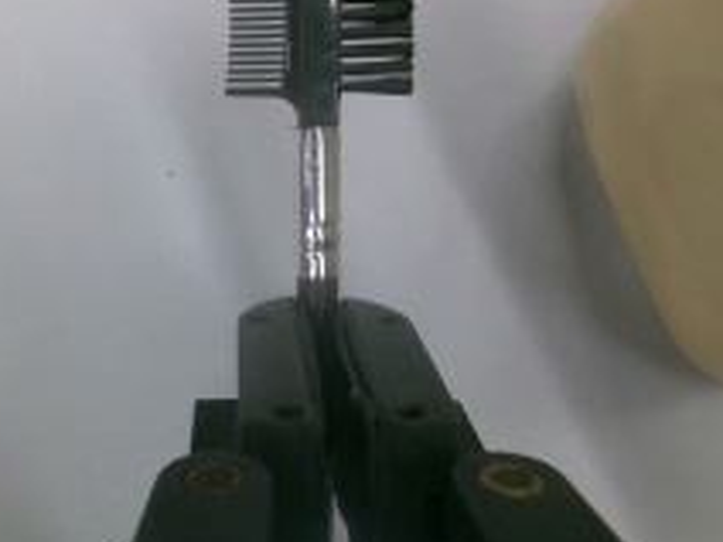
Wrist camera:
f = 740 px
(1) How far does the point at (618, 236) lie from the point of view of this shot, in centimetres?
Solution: 16.2
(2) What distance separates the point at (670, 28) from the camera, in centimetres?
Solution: 12.4
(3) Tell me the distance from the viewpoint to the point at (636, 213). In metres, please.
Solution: 0.153
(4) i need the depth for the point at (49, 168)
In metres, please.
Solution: 0.151
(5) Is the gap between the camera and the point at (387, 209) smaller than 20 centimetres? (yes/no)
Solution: yes
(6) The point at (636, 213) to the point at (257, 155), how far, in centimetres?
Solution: 7.5
